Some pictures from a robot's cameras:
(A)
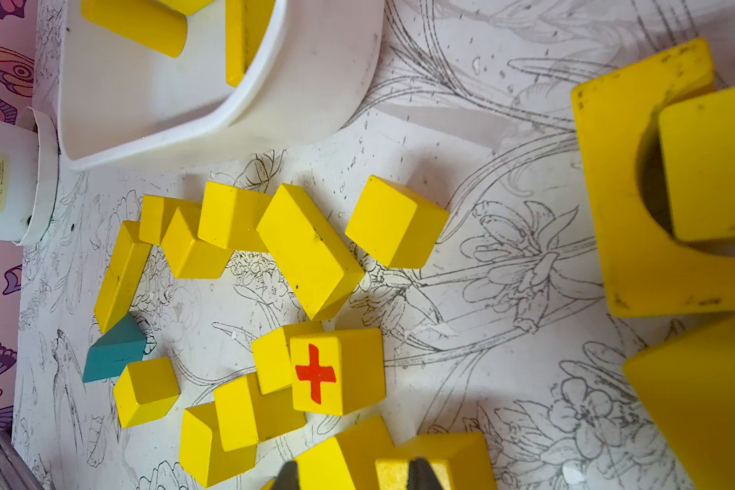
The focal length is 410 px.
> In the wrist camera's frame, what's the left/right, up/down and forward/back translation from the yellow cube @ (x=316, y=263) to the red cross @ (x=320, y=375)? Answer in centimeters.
right 0.4 centimetres / down 4.1 centimetres / back 2.5 centimetres
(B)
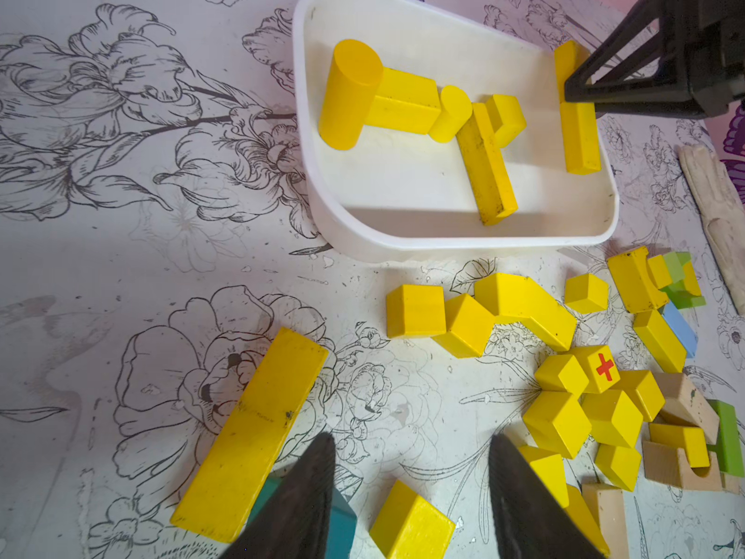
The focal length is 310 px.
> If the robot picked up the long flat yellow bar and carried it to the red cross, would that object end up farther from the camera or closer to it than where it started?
farther
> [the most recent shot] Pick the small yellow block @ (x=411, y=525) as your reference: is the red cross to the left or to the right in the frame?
right
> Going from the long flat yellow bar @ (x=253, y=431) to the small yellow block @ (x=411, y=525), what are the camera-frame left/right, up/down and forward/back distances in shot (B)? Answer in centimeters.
right 7.8 centimetres / down 4.8 centimetres / forward 0.6 centimetres
